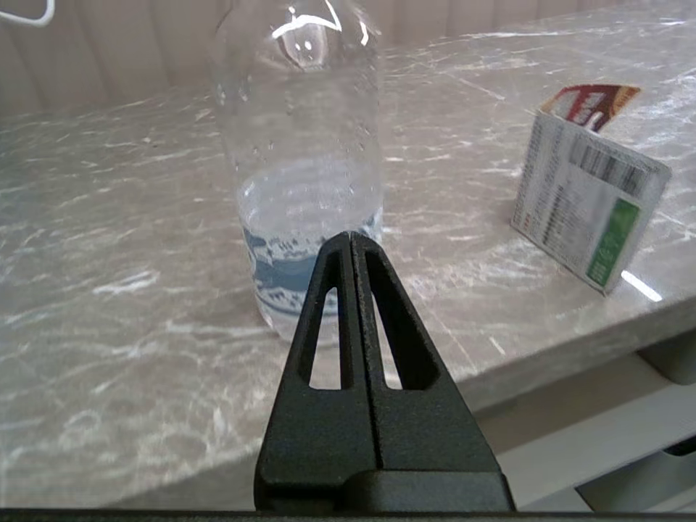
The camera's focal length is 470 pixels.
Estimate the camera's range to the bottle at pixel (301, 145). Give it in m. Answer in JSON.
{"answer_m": 0.175}
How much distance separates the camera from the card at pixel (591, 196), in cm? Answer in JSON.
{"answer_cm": 26.5}
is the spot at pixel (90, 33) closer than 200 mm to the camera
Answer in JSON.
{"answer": false}
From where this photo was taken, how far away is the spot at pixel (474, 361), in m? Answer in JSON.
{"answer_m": 0.241}
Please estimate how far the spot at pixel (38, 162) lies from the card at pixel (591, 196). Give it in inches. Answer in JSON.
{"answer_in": 19.0}
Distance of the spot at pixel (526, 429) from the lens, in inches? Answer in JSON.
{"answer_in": 26.8}
